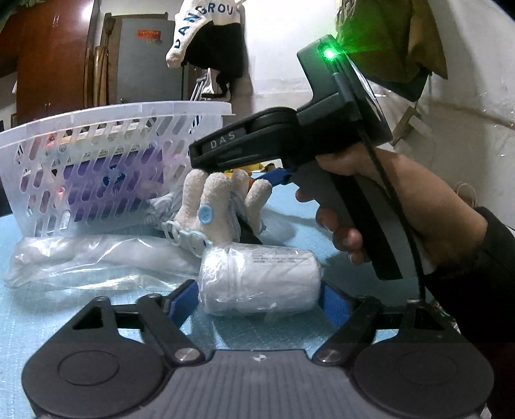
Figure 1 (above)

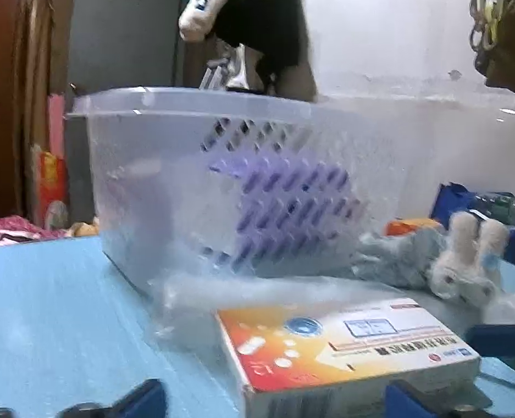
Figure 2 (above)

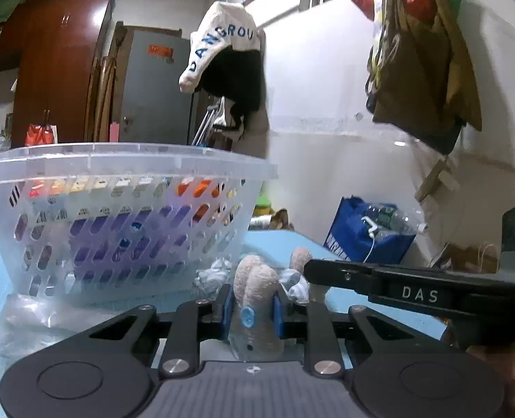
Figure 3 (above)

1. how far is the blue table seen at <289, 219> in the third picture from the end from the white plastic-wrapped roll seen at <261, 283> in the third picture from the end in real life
Approximately 17cm.
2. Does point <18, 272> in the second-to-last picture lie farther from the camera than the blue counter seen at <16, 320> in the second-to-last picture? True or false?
True.
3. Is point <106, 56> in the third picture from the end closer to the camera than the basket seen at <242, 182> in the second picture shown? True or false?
False.
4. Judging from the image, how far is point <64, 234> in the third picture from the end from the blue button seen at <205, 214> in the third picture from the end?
Approximately 17cm.
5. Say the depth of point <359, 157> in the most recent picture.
Approximately 84cm.
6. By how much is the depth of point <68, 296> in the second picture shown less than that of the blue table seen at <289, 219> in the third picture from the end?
4cm.
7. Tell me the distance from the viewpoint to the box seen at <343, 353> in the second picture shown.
Approximately 17cm.
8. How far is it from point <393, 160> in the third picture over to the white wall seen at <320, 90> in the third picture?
Approximately 46cm.
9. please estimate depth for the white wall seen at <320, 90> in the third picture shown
Approximately 99cm.
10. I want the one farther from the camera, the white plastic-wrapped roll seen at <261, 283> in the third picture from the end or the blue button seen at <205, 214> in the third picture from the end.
The blue button.
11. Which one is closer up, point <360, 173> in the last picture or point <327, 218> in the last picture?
Point <360, 173> in the last picture.
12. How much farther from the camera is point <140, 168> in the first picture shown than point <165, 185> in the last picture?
3cm.
